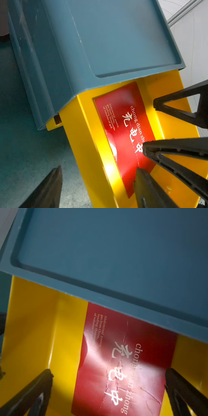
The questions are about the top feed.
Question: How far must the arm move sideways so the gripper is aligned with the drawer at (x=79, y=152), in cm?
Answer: 1.9 centimeters to the left

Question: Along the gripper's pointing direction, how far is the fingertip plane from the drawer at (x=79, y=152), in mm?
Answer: 24 millimeters

